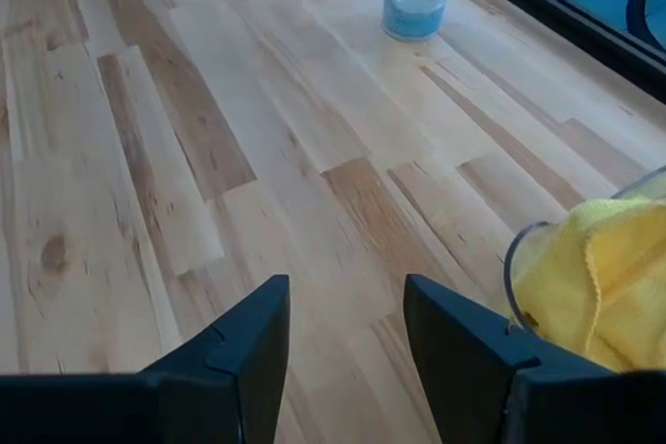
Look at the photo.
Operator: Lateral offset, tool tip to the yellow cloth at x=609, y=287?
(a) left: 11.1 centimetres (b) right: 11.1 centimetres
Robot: b
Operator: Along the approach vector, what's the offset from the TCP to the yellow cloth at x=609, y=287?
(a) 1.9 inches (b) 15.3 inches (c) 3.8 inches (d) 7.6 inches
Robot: a
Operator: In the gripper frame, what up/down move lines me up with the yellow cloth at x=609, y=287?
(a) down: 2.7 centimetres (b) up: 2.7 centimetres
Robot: a
